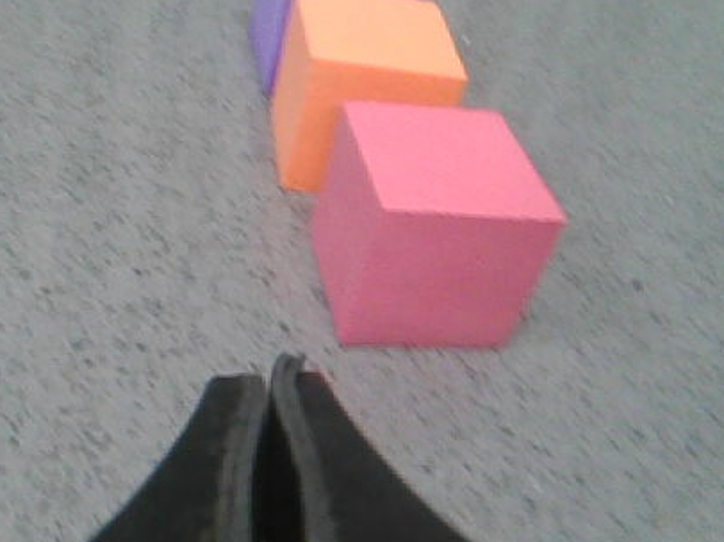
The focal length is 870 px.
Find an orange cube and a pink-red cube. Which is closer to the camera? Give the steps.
Orange cube: pixel (359, 45), depth: about 32.6 cm
Pink-red cube: pixel (437, 220), depth: about 26.1 cm
Compare the depths: 26.1 < 32.6
Closer to the camera: pink-red cube
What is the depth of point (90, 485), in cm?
23.5
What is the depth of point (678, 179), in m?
0.41
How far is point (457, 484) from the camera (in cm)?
25.6
